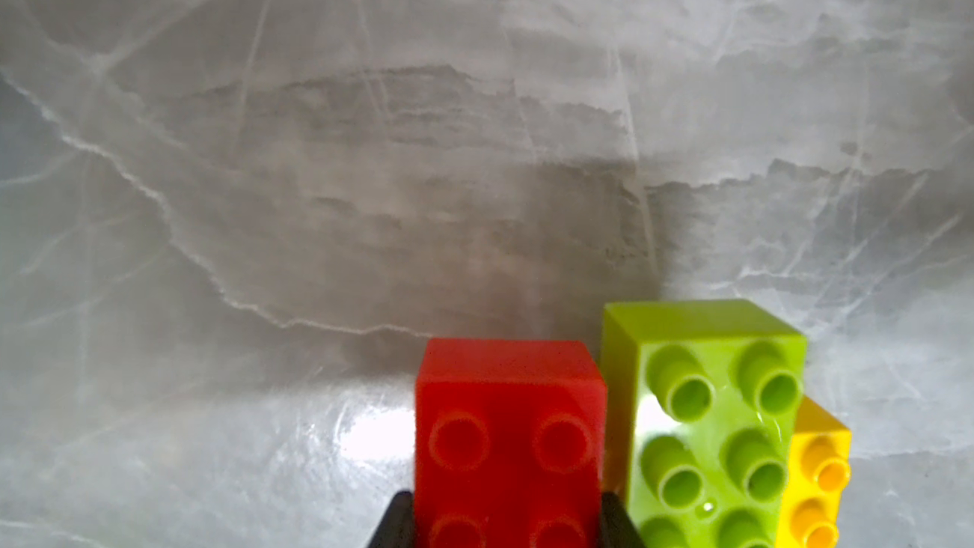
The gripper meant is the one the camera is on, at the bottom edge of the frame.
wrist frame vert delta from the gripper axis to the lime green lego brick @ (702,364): up: 1.0 in
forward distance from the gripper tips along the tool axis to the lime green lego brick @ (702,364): 0.5 in
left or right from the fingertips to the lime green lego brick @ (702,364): right
